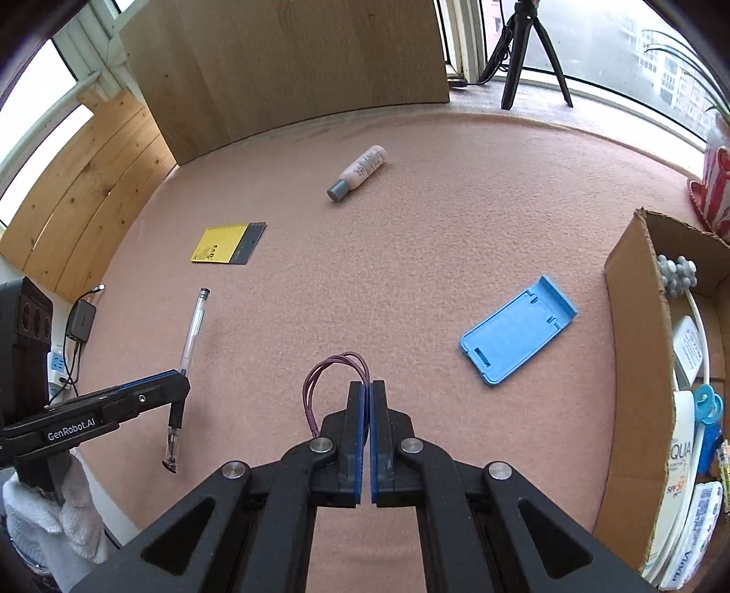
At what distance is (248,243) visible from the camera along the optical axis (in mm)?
245

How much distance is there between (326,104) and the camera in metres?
0.330

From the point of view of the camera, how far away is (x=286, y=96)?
12.70 inches

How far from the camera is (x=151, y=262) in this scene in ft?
0.969

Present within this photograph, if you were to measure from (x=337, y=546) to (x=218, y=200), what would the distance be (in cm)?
38.0

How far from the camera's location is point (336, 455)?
67mm

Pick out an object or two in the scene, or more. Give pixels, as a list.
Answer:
- purple hair tie [331, 369]
- cardboard box [631, 292]

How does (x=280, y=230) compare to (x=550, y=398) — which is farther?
(x=280, y=230)

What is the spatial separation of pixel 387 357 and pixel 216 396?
0.131 metres

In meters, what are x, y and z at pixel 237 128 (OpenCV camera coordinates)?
(-0.228, -0.327, 0.375)

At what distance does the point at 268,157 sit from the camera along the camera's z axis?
0.321 m

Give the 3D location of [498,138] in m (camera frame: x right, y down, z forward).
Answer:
(0.143, -0.192, 0.237)

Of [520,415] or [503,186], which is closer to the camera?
[520,415]

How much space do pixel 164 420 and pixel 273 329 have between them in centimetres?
13.7

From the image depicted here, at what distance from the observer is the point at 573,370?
134mm

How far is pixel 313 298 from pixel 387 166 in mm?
154

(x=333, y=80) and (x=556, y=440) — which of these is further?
(x=333, y=80)

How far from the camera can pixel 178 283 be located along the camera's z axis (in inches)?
9.99
